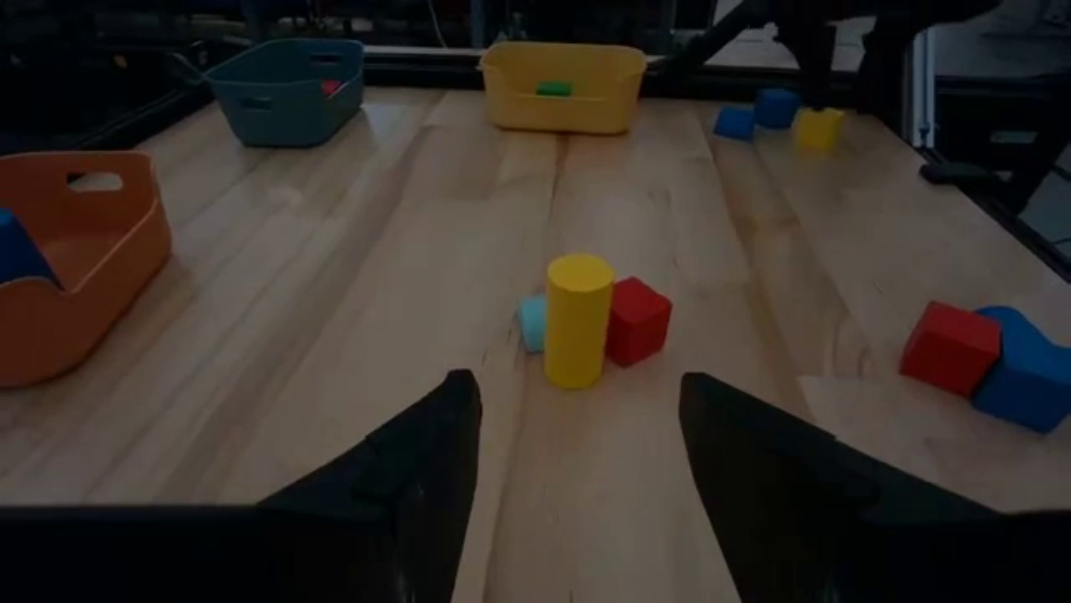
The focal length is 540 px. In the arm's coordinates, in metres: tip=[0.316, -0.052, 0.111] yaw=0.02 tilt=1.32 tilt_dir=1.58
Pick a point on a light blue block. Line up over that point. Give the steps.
Light blue block: at (532, 307)
Spot straight below the gripper: below the image
Offset right in the image: about -0.010 m
Offset up in the image: about 0.151 m
Image right, in the arm's axes = (cos(yaw), sin(yaw)) = (cos(0.02), sin(0.02)) = (1.000, 0.020)
Image up, in the arm's axes = (-sin(yaw), cos(yaw)) = (-0.020, 1.000)
Move = offset right * image right + offset up * image up = -0.010 * (1.000, 0.020) + 0.151 * (-0.020, 1.000) = (-0.013, 0.151) m
New position = tip + move = (0.316, -0.052) + (-0.013, 0.151) = (0.303, 0.099) m
Length of the move = sqrt((-0.013)^2 + 0.151^2) = 0.152 m
Lined up before moving (within 0.02 m)? 0.152 >= 0.02, so no
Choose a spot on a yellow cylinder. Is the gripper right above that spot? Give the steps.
Yellow cylinder: at (578, 273)
Spot straight below the gripper: below the image
Offset right in the image: about 0.008 m
Offset up in the image: about 0.120 m
Image right, in the arm's axes = (cos(yaw), sin(yaw)) = (cos(0.02), sin(0.02)) = (1.000, 0.020)
Image up, in the arm's axes = (-sin(yaw), cos(yaw)) = (-0.020, 1.000)
Move = offset right * image right + offset up * image up = 0.008 * (1.000, 0.020) + 0.120 * (-0.020, 1.000) = (0.006, 0.120) m
New position = tip + move = (0.316, -0.052) + (0.006, 0.120) = (0.322, 0.068) m
Length of the move = sqrt(0.006^2 + 0.120^2) = 0.120 m
Lined up (within 0.02 m)? 0.120 >= 0.02, so no
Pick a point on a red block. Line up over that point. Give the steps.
Red block: at (954, 344)
Spot straight below the gripper: below the image
Offset right in the image: about 0.186 m
Offset up in the image: about 0.116 m
Image right, in the arm's axes = (cos(yaw), sin(yaw)) = (cos(0.02), sin(0.02)) = (1.000, 0.020)
Image up, in the arm's axes = (-sin(yaw), cos(yaw)) = (-0.020, 1.000)
Move = offset right * image right + offset up * image up = 0.186 * (1.000, 0.020) + 0.116 * (-0.020, 1.000) = (0.184, 0.120) m
New position = tip + move = (0.316, -0.052) + (0.184, 0.120) = (0.500, 0.068) m
Length of the move = sqrt(0.184^2 + 0.120^2) = 0.220 m
Lined up before moving (within 0.02 m)? 0.220 >= 0.02, so no
